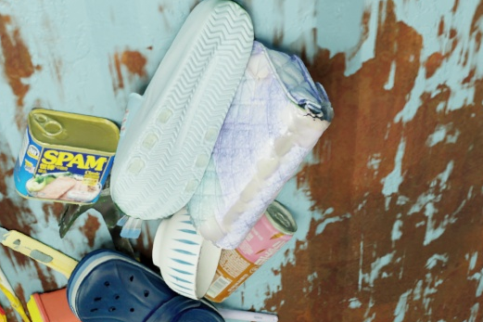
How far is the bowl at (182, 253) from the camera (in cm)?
102.2
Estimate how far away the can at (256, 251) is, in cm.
108.4
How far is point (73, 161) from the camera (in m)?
0.889
